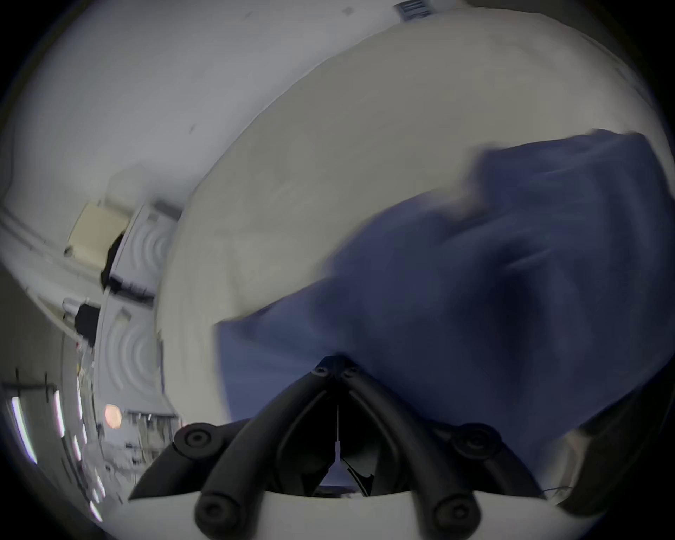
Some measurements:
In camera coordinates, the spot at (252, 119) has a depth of 0.775 meters.
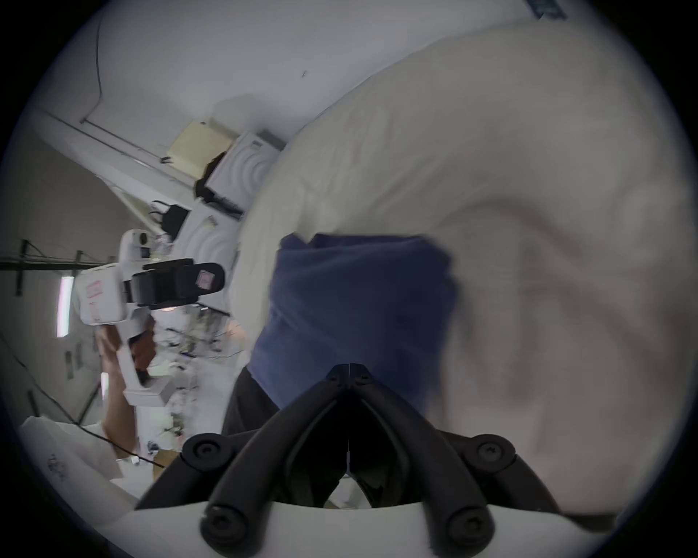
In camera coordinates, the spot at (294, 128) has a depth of 1.281 meters.
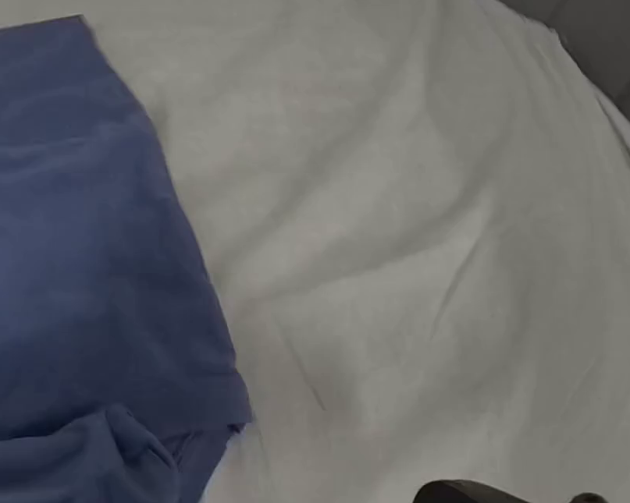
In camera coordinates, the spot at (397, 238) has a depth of 0.234 meters.
